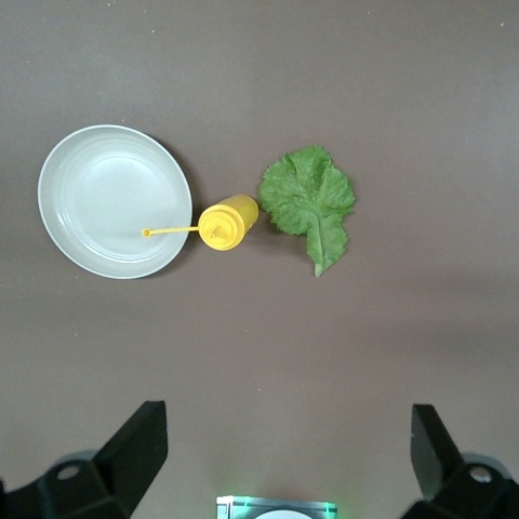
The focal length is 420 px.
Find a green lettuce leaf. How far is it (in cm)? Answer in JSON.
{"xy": [307, 195], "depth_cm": 55.0}
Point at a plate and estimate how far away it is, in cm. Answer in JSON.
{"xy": [112, 183], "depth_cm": 54.9}
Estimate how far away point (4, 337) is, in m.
0.606
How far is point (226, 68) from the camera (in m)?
0.524
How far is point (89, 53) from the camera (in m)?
0.517
